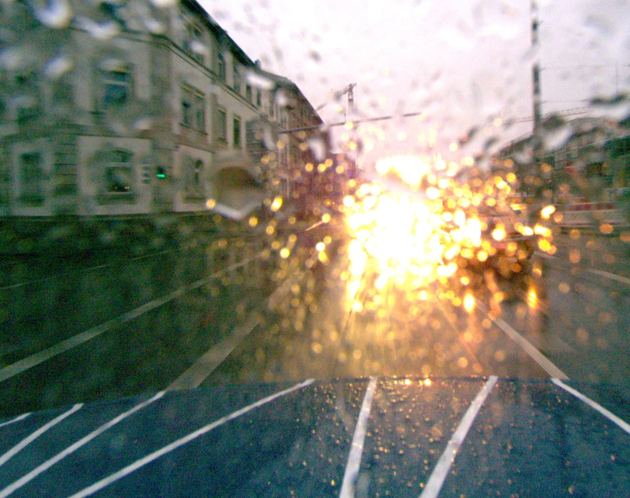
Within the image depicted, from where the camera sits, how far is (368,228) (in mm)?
15705

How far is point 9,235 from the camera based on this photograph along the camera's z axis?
63.6 feet

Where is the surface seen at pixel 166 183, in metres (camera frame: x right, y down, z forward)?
(-6.68, -3.16, 17.56)

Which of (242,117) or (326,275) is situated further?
(242,117)

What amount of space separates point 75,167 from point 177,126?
4.43 metres

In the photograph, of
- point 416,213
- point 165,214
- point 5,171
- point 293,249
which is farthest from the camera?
point 293,249

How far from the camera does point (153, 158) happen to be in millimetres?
17207

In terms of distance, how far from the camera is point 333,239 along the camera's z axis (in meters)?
15.5

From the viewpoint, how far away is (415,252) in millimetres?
10753

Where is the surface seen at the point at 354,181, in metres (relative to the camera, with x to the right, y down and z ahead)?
(8.43, -13.81, 71.09)

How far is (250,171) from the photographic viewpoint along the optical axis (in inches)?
1106

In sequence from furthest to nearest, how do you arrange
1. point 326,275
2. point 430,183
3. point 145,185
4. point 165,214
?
point 430,183 → point 165,214 → point 145,185 → point 326,275

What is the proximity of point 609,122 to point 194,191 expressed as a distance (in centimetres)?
7700

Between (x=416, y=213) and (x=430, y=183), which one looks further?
(x=430, y=183)

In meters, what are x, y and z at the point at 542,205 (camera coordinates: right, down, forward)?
(10.12, -1.85, 14.11)

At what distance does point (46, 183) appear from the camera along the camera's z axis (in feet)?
56.2

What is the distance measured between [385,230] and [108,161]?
41.8ft

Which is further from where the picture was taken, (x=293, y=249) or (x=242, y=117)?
(x=293, y=249)

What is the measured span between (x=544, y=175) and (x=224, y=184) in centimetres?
1907

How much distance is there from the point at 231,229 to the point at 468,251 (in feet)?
51.4

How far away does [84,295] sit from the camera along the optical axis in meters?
17.1

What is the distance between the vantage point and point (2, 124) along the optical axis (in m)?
19.5

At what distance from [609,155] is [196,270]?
69.2 ft
